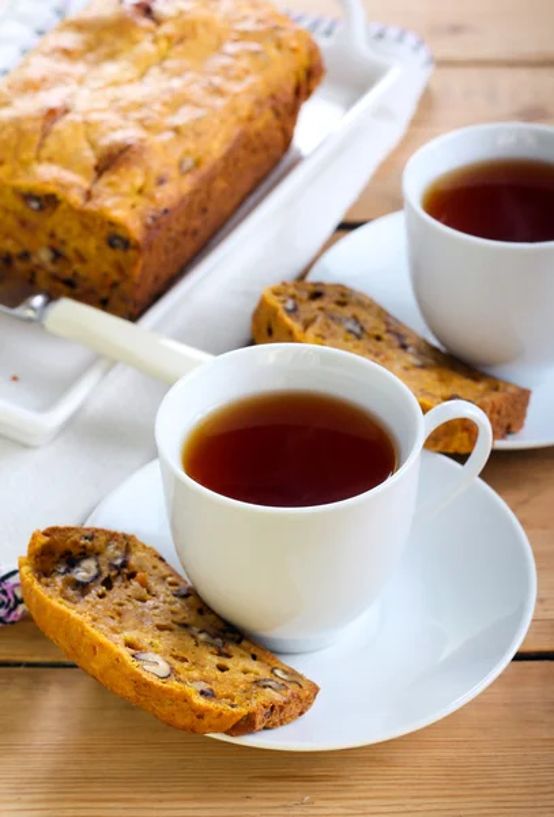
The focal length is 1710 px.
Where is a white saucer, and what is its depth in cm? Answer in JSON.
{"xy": [406, 624], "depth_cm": 54.9}
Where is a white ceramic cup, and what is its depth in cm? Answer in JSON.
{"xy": [311, 542], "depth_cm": 50.4}
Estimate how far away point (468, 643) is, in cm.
53.5
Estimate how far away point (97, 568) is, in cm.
54.2
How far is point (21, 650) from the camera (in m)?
0.568
